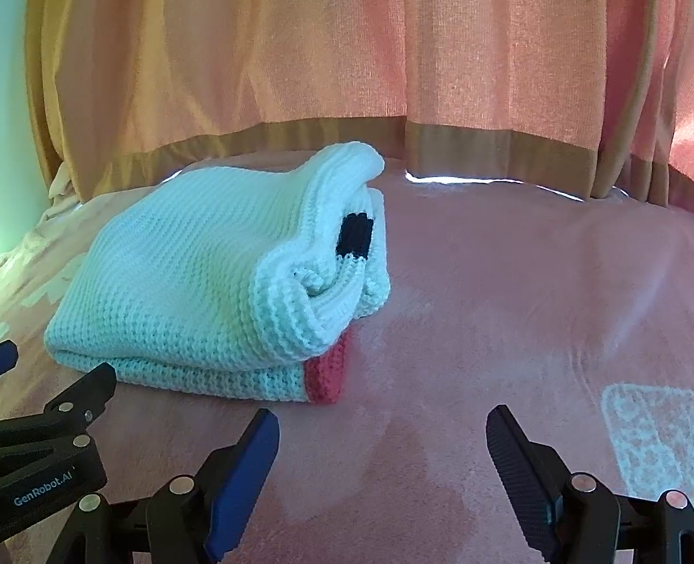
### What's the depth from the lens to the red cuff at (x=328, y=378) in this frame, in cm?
16.7 centimetres

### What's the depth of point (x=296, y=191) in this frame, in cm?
21.8 centimetres

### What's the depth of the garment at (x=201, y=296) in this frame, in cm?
17.3 centimetres

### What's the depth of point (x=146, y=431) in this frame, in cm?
16.3 centimetres

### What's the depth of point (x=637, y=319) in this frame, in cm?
20.2 centimetres

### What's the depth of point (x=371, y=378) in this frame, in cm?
18.6 centimetres

